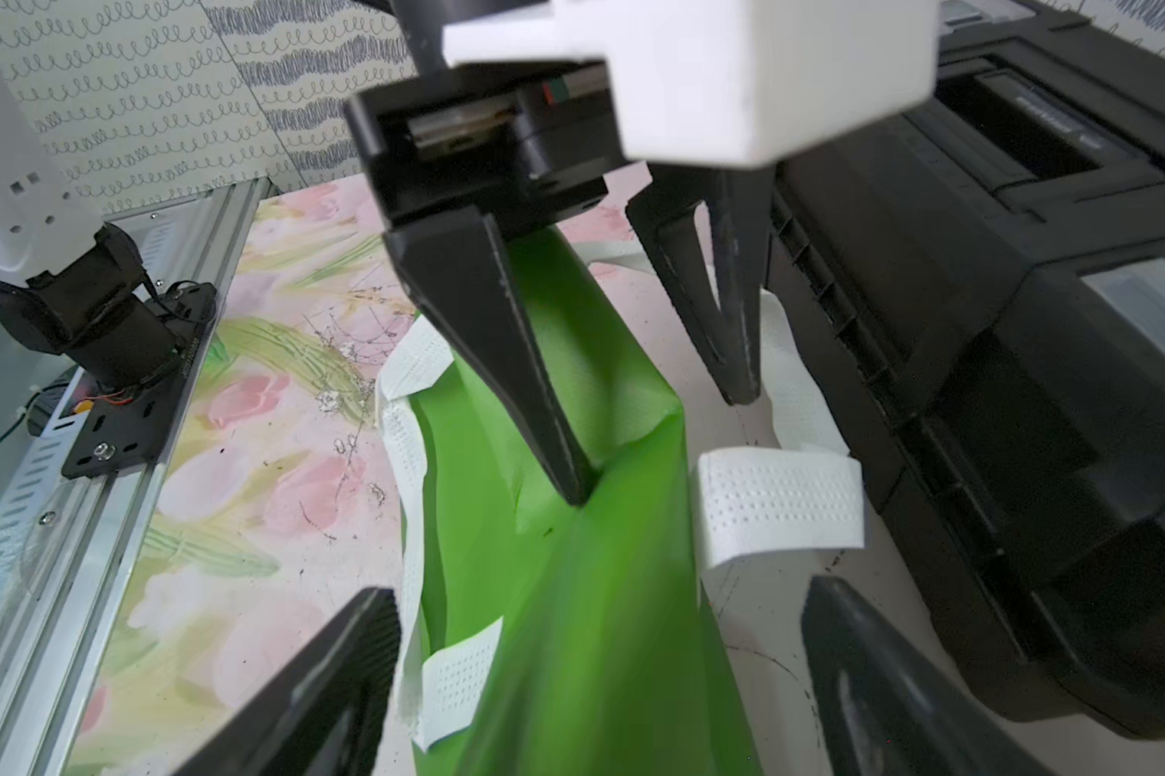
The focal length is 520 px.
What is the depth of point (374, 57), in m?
0.63
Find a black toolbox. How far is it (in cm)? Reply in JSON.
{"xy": [1102, 473], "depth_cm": 15.6}
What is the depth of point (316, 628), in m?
0.32
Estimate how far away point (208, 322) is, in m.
0.52
